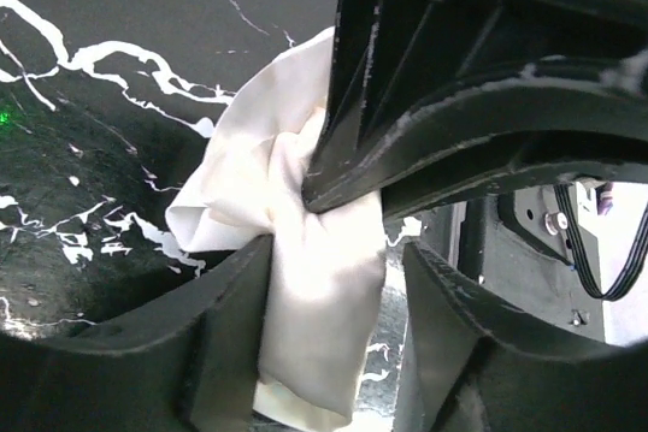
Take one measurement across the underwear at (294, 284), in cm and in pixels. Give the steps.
Real size ≈ 10.4 cm
Edges: (239, 90), (336, 428)
Size in pixels = √((336 − 239)² + (428 − 90)²) = 352 px
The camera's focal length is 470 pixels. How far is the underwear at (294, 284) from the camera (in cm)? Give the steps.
Depth = focal length × real size ÷ size in pixels = 470 × 10.4 ÷ 352 = 13.9 cm
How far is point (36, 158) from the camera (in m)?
0.12
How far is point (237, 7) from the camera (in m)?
0.17
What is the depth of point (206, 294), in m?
0.10
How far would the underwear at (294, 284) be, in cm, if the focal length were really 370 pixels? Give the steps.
Depth = focal length × real size ÷ size in pixels = 370 × 10.4 ÷ 352 = 10.9 cm
